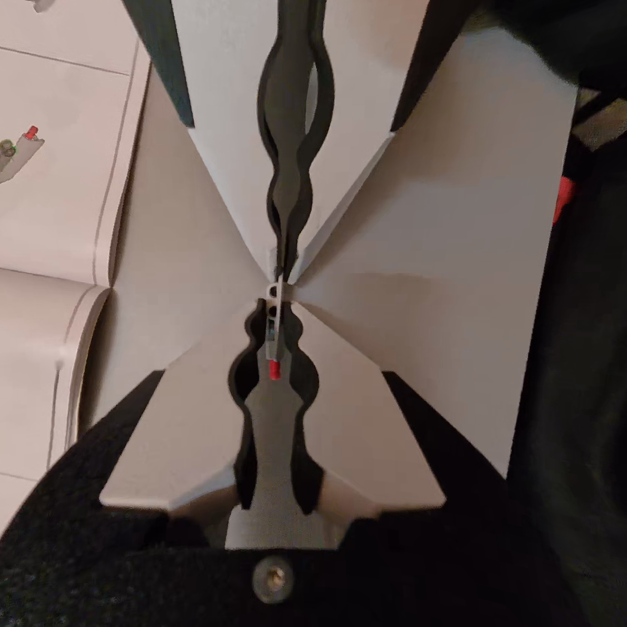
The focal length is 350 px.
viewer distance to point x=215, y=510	2.6 in
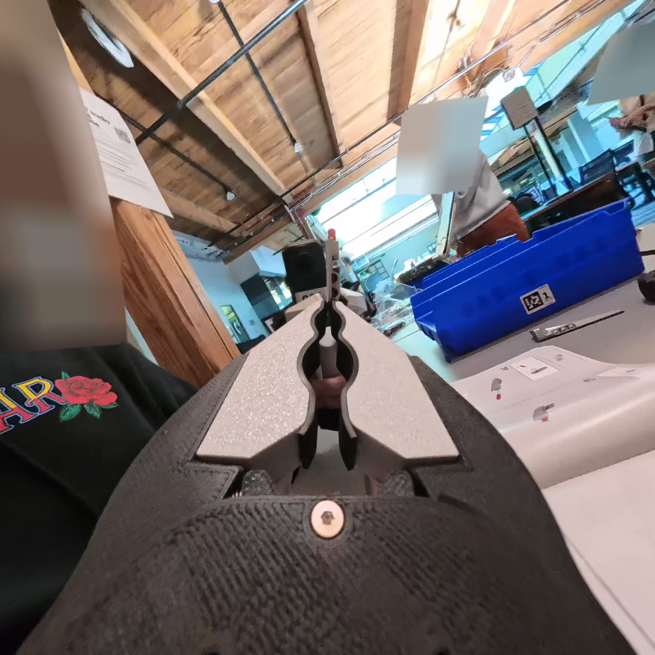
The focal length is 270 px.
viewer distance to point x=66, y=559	7.7 in
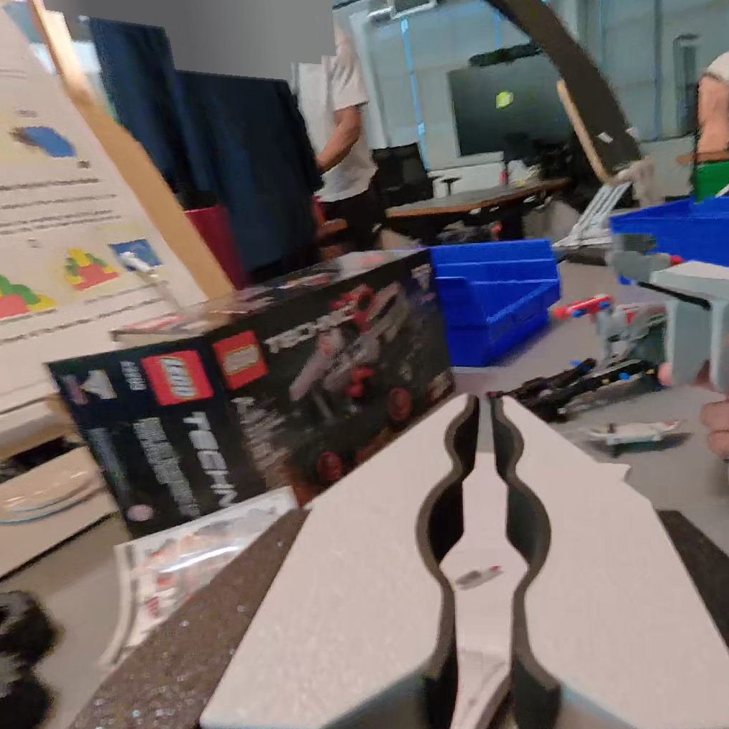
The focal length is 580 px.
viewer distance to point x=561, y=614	2.7 in
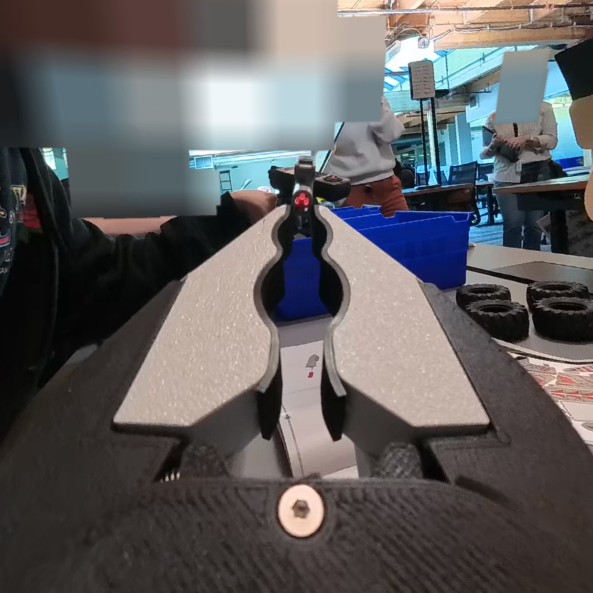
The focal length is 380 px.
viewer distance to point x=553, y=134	104.2 in
